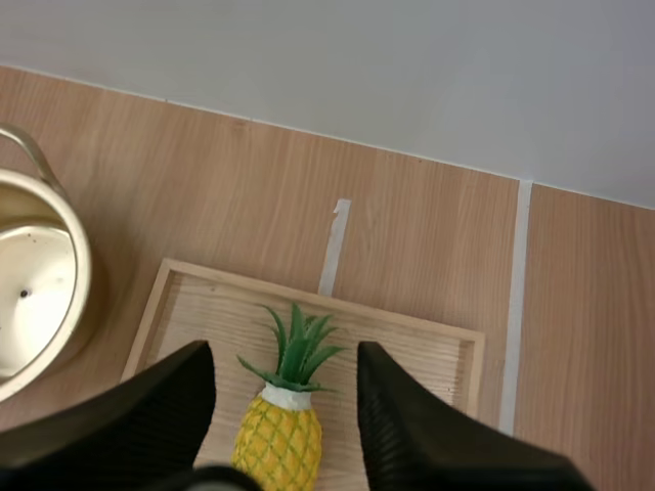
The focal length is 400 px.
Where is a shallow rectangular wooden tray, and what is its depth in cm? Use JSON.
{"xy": [197, 302], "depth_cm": 32.0}
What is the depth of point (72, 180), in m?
0.35
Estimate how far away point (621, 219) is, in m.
0.37
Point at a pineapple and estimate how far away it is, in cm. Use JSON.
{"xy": [278, 439], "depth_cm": 24.6}
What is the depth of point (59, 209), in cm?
26.8
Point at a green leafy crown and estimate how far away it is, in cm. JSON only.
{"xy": [301, 355], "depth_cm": 25.9}
